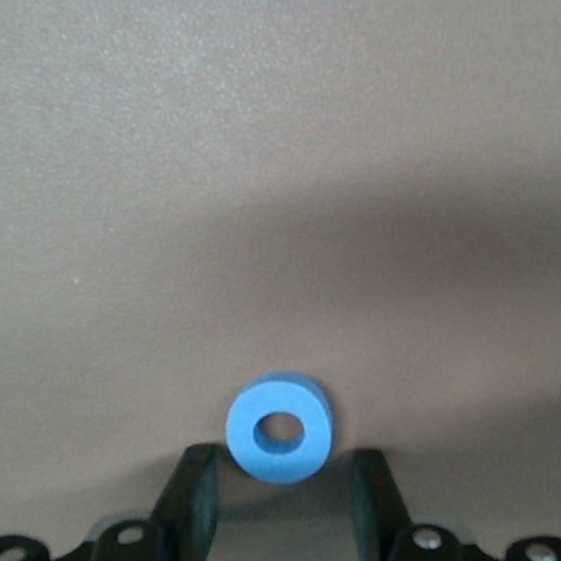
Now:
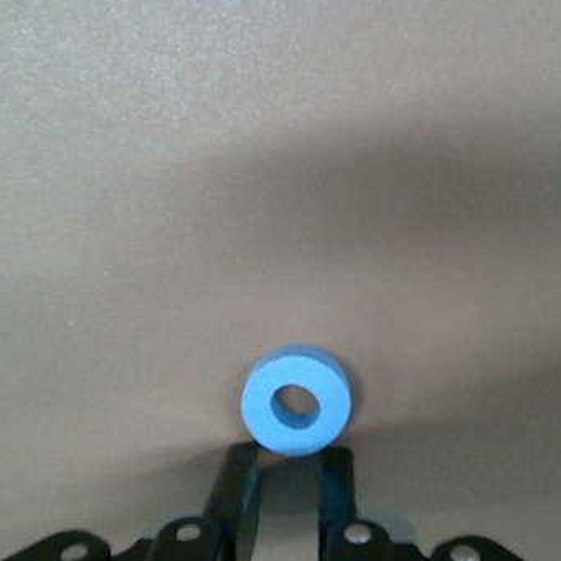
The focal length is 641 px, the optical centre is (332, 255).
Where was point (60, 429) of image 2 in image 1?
[54, 399]
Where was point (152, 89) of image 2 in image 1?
[149, 63]
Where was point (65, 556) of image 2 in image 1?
on the gripper
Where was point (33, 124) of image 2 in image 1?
[36, 97]
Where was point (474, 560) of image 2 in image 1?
on the gripper
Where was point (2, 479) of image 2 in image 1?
out of view
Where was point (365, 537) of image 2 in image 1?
on the gripper
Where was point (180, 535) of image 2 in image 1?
on the gripper
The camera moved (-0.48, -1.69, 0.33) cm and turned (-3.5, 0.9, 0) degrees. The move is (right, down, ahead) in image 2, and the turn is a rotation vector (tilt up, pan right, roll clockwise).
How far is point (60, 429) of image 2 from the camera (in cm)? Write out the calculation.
In image 1: (54, 399)
Lens distortion: small
Without the rotation = (54, 399) rotated by (3.5, -0.9, 0) degrees = (45, 359)
Disparity in y = 359 - 429 = -70 px
Pixels from centre = 359 - 255 = 104 px
Depth = (focal length · move down - pixels from centre · move ahead) / disparity = (641 · (-1.69) - 104 · 0.33) / (-70) = (-1083.29 - 34.32) / (-70) = -1117.61 / (-70) = 16.0 cm
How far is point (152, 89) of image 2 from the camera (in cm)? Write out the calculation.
In image 1: (149, 63)
Lens distortion: small
Without the rotation = (149, 63) rotated by (3.5, -0.9, 0) degrees = (134, 18)
Disparity in y = 18 - 89 = -71 px
Pixels from centre = 18 - 255 = -237 px
Depth = (focal length · move down - pixels from centre · move ahead) / disparity = (641 · (-1.69) - (-237) · 0.33) / (-71) = (-1083.29 - (-78.21)) / (-71) = -1005.08 / (-71) = 14.2 cm
